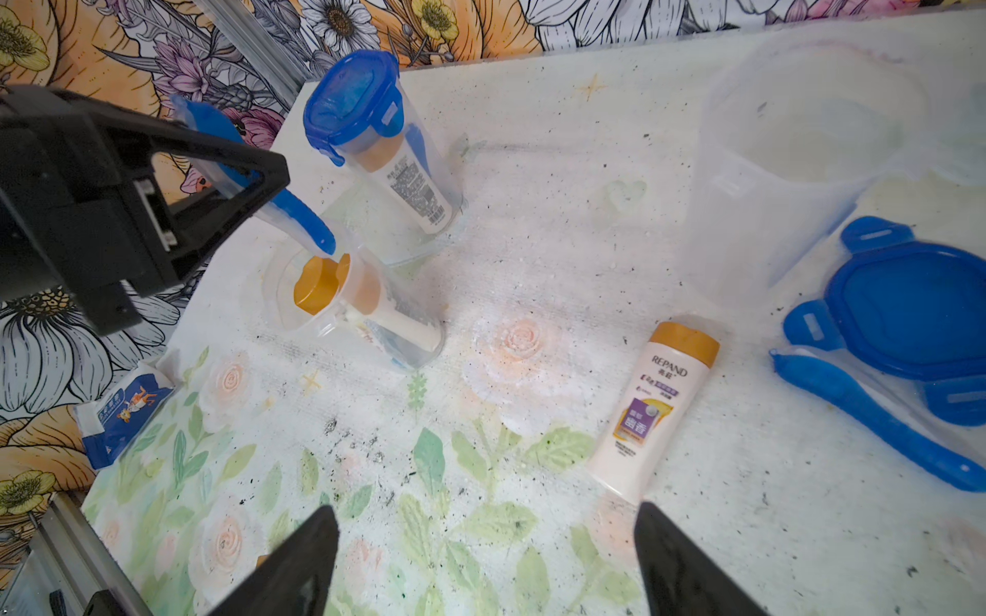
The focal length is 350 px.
Question: How much length does the bottle near 672,366 have, in inches? Round it.
Answer: about 5 inches

Question: Say the depth of the bottle near 672,366. [inches] Round it.
Answer: about 9 inches

